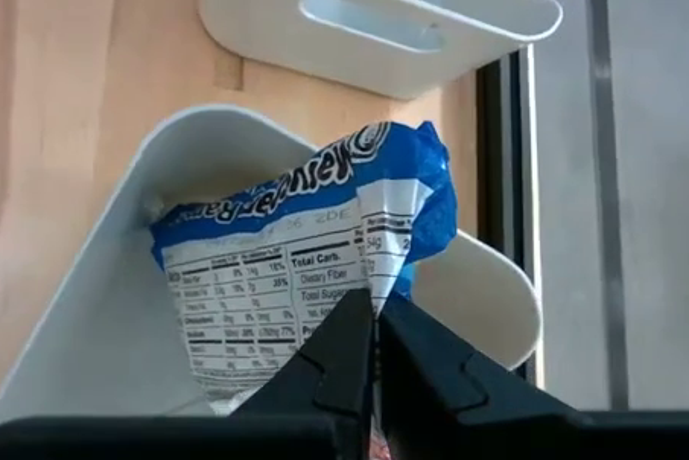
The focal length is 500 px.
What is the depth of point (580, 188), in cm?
145.5
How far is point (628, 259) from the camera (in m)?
1.49
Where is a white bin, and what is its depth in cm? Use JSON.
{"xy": [314, 26], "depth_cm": 18.6}
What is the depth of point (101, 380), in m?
0.18
